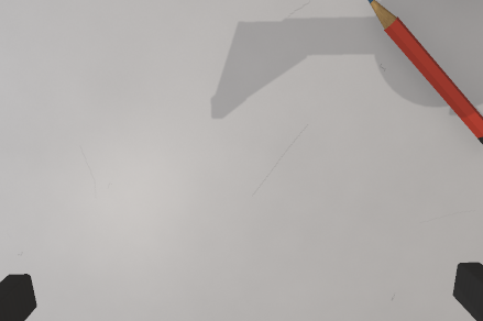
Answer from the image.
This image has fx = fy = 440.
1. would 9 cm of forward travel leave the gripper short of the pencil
yes
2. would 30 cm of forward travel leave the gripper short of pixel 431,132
no
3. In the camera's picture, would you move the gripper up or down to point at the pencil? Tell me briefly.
Shift up.
